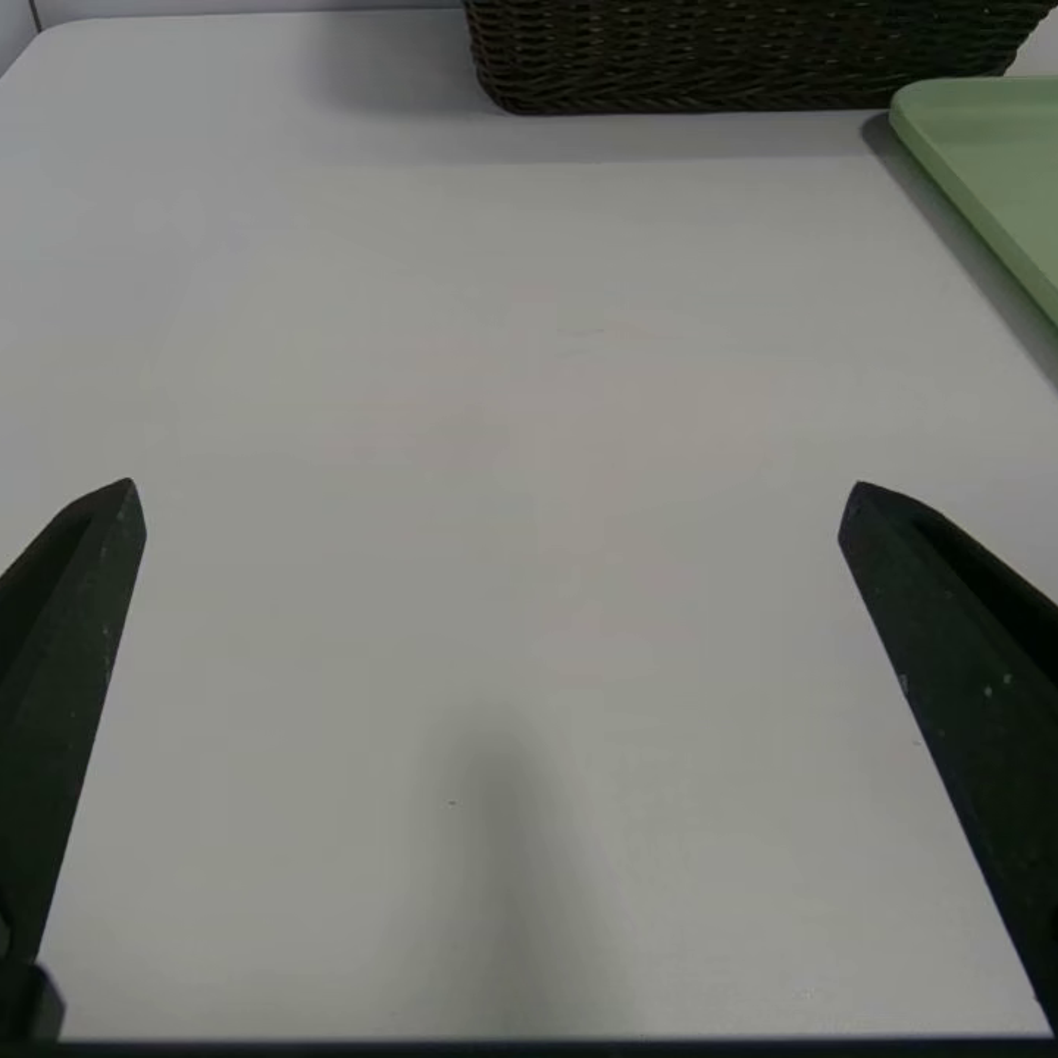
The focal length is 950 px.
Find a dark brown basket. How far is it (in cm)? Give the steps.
Location: (575, 56)
Edge pixels: (475, 56), (1013, 56)
Size in pixels = 1013 - 475 = 538 px
Actual size ≈ 23.7 cm
Depth = focal length * actual size / size in pixels = 950 * 23.7 / 538 = 41.8 cm
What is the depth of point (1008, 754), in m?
0.088
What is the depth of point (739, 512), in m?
0.247
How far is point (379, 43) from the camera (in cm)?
51.0
